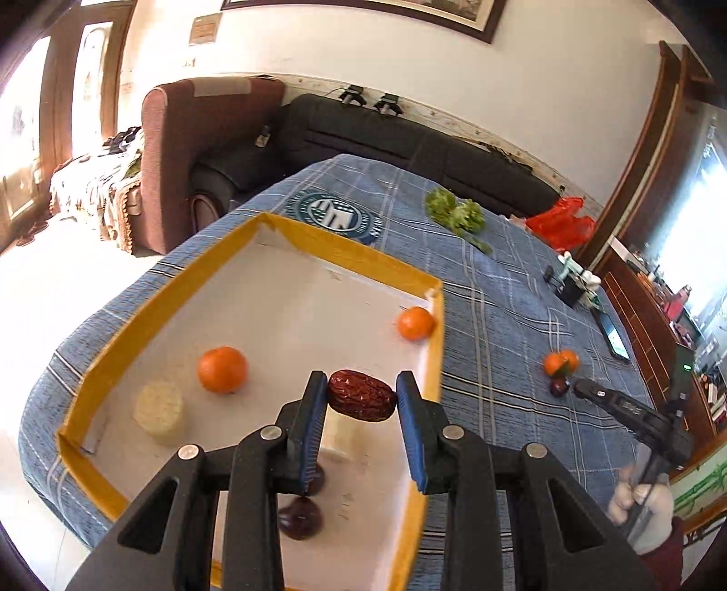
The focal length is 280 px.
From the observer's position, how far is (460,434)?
0.071 meters

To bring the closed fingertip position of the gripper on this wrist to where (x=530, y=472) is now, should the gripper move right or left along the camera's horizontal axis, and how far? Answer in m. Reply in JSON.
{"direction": "right", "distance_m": 0.044}

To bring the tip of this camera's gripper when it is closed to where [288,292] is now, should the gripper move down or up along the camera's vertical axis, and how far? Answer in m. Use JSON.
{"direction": "up", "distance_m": 0.048}

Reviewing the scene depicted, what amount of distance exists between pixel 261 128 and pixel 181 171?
60.7 centimetres

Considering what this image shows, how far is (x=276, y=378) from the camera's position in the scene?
211 millimetres

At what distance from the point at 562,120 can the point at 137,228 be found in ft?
8.646

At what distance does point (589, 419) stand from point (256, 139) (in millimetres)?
1806

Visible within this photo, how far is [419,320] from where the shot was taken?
0.268 metres

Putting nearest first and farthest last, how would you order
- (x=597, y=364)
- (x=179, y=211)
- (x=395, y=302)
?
(x=395, y=302) < (x=597, y=364) < (x=179, y=211)

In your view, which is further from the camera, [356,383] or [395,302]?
[395,302]

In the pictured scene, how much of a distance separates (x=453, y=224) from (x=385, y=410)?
484mm

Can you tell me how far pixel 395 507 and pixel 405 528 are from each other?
3.1cm

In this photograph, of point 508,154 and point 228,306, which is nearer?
point 228,306

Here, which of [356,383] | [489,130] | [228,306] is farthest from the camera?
[489,130]

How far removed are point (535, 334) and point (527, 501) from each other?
0.387 metres

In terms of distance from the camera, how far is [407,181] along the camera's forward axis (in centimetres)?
65.0

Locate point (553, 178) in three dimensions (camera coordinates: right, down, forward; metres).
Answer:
(1.272, -0.845, 1.398)

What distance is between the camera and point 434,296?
1.018 ft

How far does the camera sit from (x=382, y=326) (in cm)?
28.7

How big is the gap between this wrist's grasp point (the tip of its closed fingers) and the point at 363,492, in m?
0.102

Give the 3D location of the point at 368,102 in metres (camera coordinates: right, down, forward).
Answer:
(0.037, -1.259, 1.394)

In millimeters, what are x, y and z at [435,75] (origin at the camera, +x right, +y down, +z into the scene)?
(441, -1377, 1207)

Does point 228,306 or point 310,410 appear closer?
point 310,410

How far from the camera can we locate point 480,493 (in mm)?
49

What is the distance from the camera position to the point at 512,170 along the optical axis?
1.336 metres

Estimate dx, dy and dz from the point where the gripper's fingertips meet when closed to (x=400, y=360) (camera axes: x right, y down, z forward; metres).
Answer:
(0.037, 0.017, 0.131)

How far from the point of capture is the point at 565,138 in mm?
1200
